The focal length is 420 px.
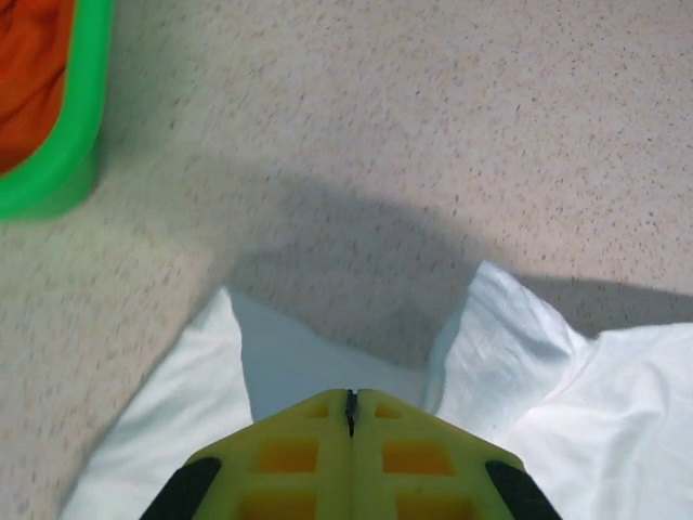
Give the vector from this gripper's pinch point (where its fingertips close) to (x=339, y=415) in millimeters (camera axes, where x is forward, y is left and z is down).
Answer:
(-16, 3, -6)

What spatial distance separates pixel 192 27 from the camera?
31.3 cm

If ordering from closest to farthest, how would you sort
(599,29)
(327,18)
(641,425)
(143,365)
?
(143,365) → (641,425) → (327,18) → (599,29)

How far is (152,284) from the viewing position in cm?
26.6

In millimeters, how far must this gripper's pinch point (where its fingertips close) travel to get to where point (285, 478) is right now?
37

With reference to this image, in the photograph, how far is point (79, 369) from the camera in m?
0.248

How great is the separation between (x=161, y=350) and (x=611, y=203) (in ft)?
1.155

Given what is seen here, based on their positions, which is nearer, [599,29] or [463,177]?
[463,177]

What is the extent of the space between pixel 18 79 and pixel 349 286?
0.237 metres

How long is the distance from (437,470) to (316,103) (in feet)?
0.952

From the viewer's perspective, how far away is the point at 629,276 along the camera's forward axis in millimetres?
324

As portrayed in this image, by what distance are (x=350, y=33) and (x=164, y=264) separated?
229 mm

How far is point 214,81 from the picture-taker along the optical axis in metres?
0.305

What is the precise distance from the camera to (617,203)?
339 mm

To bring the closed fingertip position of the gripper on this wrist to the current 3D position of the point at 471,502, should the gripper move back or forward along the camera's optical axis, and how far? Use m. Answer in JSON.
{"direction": "back", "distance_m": 0.037}

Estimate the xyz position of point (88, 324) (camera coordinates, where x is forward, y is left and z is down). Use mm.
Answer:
(254, 157, 40)

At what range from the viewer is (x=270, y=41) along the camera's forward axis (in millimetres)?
321

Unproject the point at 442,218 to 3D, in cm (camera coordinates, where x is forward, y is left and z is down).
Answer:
(30.9, -7.0, -3.0)

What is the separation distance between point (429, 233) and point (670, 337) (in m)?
0.182

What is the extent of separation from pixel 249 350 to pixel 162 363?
5.2 cm

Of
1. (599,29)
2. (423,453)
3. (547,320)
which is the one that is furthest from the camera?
(599,29)

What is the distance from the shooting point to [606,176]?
0.344 metres

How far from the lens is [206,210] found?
282mm

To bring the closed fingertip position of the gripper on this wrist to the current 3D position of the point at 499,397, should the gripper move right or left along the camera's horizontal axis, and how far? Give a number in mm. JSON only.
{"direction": "right", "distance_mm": 86}

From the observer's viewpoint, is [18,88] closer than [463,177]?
Yes

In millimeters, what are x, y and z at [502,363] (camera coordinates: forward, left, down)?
(236, -88, 58)
